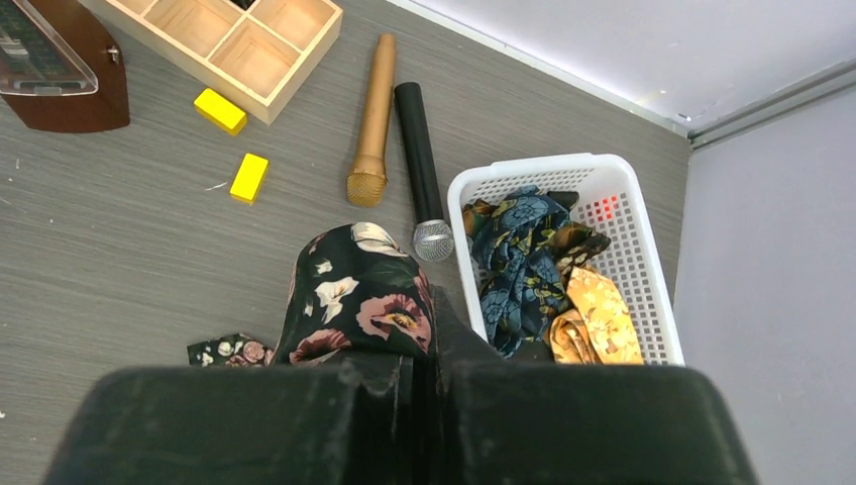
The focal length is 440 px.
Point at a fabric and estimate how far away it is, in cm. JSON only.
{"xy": [524, 300], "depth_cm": 52.6}
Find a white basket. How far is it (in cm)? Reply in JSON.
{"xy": [599, 176], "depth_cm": 57.0}
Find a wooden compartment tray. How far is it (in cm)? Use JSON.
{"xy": [250, 51], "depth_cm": 52.7}
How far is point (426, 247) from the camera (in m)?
0.530
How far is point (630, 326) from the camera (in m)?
0.564
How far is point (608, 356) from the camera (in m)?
0.548
